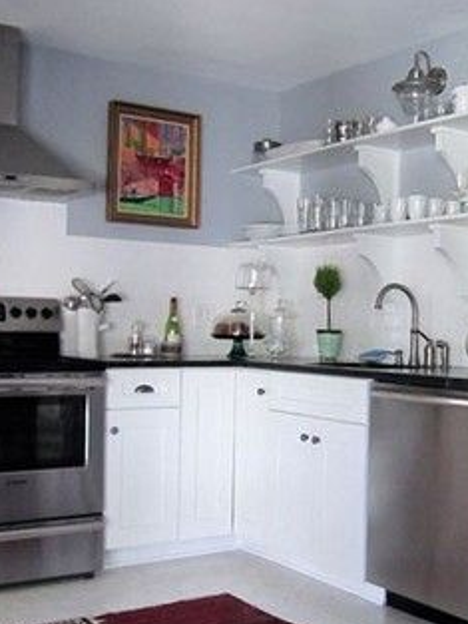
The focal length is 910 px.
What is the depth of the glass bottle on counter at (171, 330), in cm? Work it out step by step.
Endpoints: (175, 296), (171, 356)
True size: about 31.5 cm
Size in the image = sqrt((175 - 171)^2 + (356 - 296)^2) = 60 px
Depth = focal length * true size / size in the image = 910 * 31.5 / 60 = 477.8 cm
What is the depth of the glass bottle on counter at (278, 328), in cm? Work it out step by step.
Endpoints: (278, 299), (278, 358)
True size: about 31.4 cm
Size in the image = 358 - 299 = 59 px
Depth = focal length * true size / size in the image = 910 * 31.4 / 59 = 484.3 cm
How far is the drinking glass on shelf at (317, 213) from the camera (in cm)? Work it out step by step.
Endpoints: (317, 195), (317, 231)
True size: about 18.1 cm
Size in the image = 231 - 195 = 36 px
Depth = focal length * true size / size in the image = 910 * 18.1 / 36 = 457.5 cm
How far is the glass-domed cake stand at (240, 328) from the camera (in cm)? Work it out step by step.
Endpoints: (216, 319), (247, 356)
True size: about 25.4 cm
Size in the image = sqrt((247 - 216)^2 + (356 - 319)^2) = 48 px
Depth = focal length * true size / size in the image = 910 * 25.4 / 48 = 481.5 cm
